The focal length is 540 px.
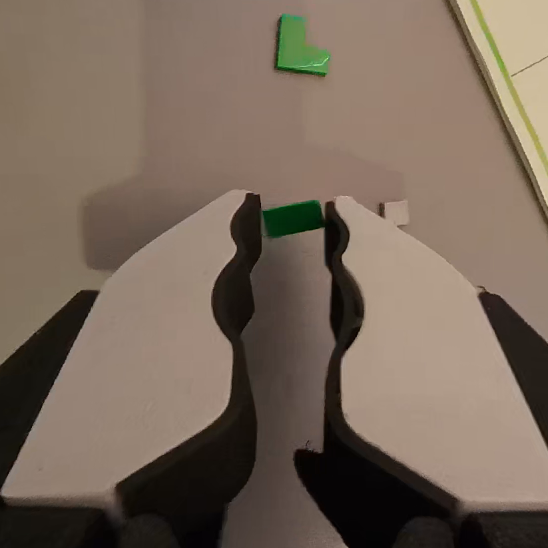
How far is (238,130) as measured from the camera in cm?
16.0

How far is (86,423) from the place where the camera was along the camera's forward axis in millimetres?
73

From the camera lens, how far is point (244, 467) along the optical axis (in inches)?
3.15

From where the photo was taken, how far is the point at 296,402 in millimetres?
173

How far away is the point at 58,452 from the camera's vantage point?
0.229ft

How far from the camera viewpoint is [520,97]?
0.172m
